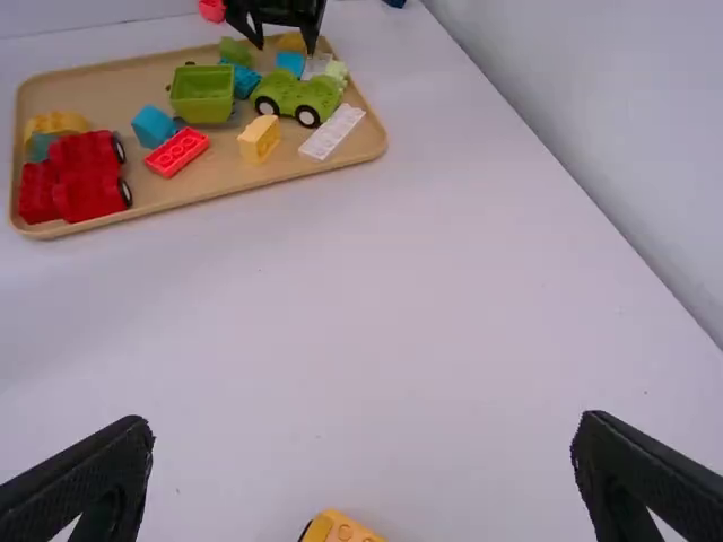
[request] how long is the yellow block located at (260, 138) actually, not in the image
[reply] approx. 5.6 centimetres
